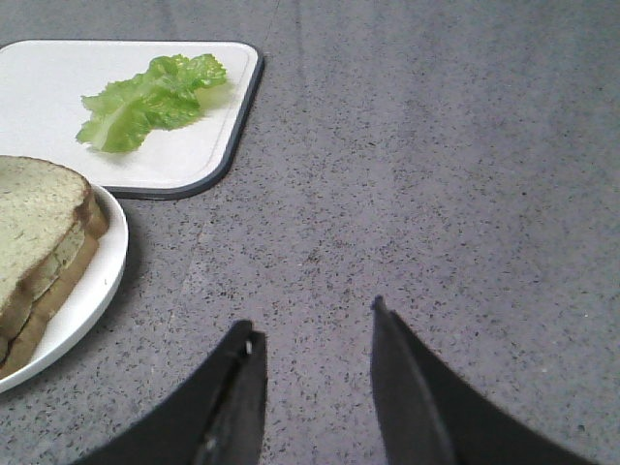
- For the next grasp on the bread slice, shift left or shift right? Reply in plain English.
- For alignment with the bread slice, the direction of travel is left.
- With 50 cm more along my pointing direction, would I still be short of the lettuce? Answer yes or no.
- no
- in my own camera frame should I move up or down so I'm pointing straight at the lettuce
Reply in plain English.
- The gripper, to aim squarely at the lettuce, must move in the image up.
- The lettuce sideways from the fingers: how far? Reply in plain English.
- Relative to the jaws, the side-to-side position of the lettuce is 13.9 cm left.
